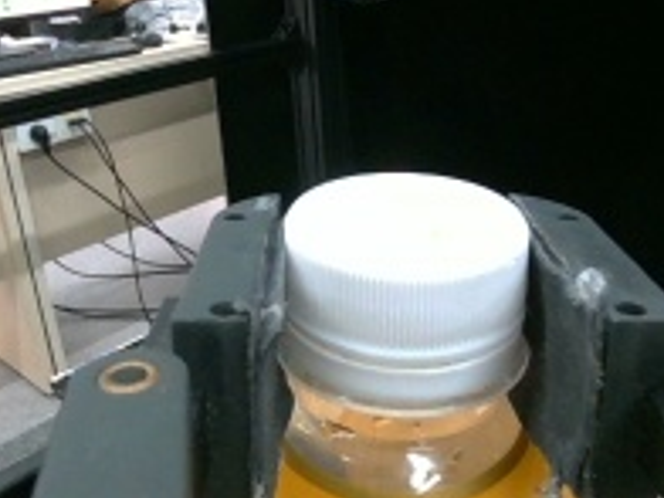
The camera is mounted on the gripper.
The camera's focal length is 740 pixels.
**Question:** For this image, determine the depth of pixel (59, 299). Use centimeters.
**Answer:** 210.7

**Question:** How far off is pixel (523, 347) from whoever took this picture in centimeters?
**Answer:** 8.6

**Question:** How much distance separates the camera from pixel (547, 5) in centimeters?
**Answer:** 114.2

**Question:** Pixel (25, 22) is how far from the camera in centimeters?
**Answer:** 176.3

**Question:** Depth to pixel (45, 110), please. Use centimeters.
**Answer:** 105.4

**Question:** Let me know whether pixel (523, 62) is farther from the camera than 60 centimeters.
**Answer:** Yep.

